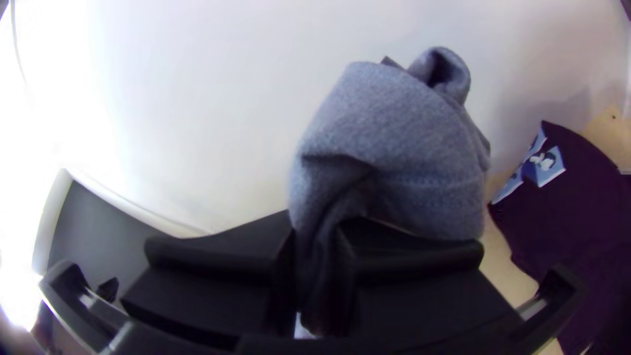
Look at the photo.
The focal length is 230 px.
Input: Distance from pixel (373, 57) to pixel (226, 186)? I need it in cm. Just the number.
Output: 51.8
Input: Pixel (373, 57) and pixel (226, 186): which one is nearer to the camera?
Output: pixel (373, 57)
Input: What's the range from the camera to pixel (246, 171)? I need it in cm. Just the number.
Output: 52.3
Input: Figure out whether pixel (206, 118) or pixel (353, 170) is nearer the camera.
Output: pixel (353, 170)
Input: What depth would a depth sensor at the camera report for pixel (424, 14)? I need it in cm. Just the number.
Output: 20.0
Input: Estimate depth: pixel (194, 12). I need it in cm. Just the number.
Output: 22.0
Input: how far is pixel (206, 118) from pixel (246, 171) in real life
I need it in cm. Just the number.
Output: 18.0
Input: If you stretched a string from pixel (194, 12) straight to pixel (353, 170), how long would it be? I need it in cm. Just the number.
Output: 29.0
